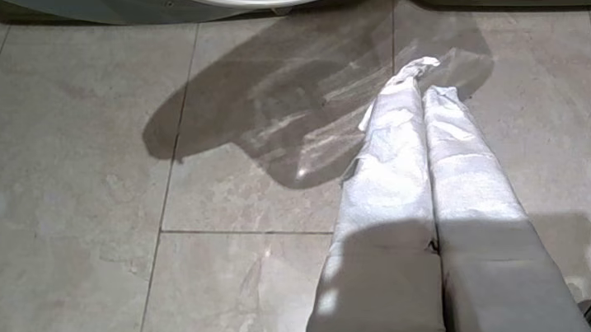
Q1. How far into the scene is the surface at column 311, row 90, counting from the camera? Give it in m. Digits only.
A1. 0.849

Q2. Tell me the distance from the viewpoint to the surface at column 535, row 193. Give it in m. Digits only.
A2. 0.733

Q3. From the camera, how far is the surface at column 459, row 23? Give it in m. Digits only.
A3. 0.853

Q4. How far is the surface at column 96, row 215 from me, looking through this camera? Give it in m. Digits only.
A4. 0.830

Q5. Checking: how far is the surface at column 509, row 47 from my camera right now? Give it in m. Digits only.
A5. 0.823

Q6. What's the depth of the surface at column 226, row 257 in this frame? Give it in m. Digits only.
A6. 0.775

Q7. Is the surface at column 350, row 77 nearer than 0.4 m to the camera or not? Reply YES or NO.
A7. NO

